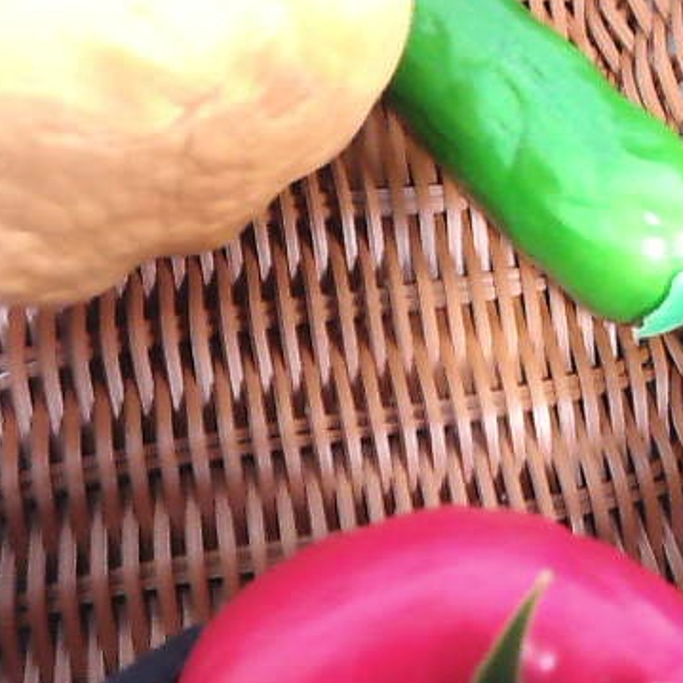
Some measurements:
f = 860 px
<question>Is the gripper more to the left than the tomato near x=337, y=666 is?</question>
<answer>No</answer>
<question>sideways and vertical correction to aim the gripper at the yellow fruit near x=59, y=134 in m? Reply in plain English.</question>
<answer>Needs 0.056 meters left and 0.068 meters up to point at the yellow fruit near x=59, y=134.</answer>
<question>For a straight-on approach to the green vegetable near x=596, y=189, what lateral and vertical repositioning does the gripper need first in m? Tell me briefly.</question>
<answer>Roughly 0.020 meters right and 0.059 meters up.</answer>
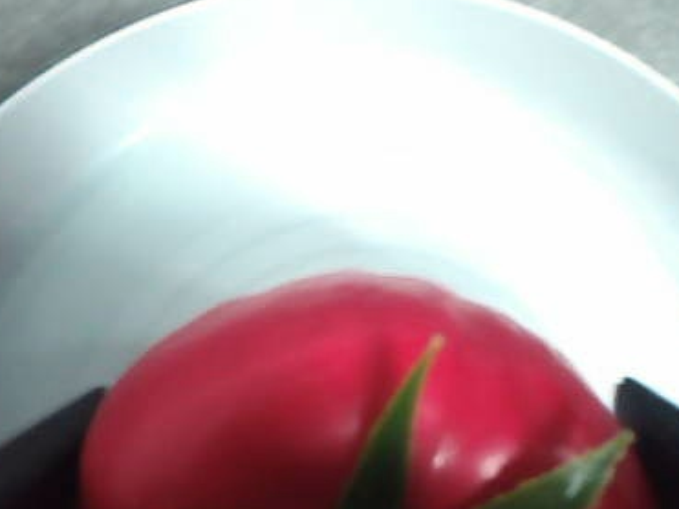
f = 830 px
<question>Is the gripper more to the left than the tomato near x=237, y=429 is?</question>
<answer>No</answer>
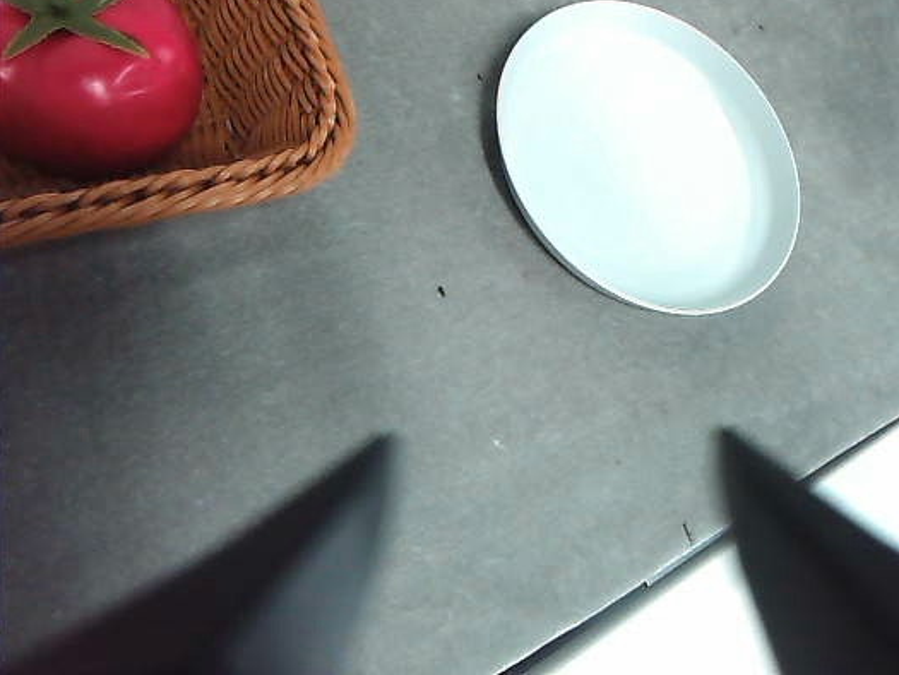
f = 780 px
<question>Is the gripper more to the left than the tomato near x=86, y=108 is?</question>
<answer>No</answer>
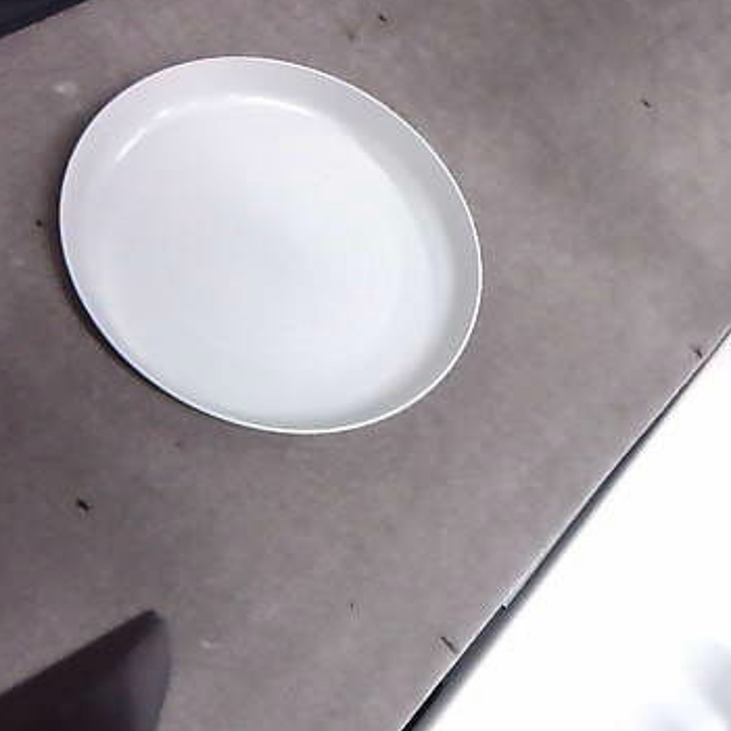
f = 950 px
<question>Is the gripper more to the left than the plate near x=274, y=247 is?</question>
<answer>No</answer>
